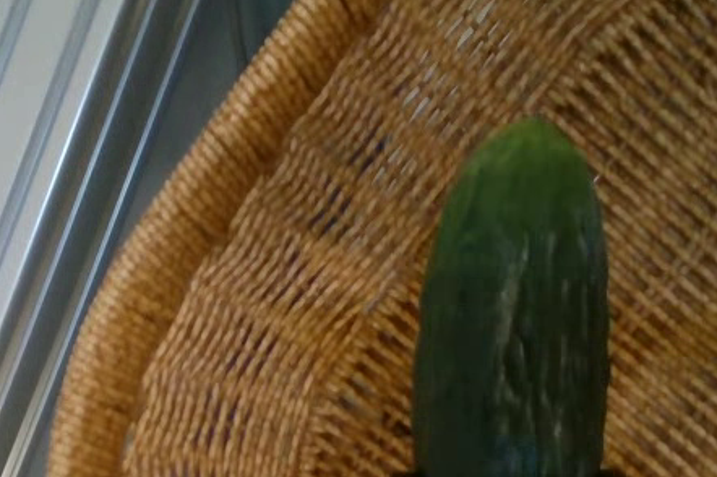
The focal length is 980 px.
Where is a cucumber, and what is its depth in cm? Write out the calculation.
Location: (516, 388)
Endpoints: (414, 399), (605, 398)
Span in pixels = √((605 − 414)² + (399 − 398)²) = 191 px
Physical span ≈ 3.2 cm
Depth = focal length × physical span / span in pixels = 980 × 3.2 / 191 = 16.4 cm
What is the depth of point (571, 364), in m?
0.159
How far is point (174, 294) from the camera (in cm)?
26.8
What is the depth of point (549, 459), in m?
0.160
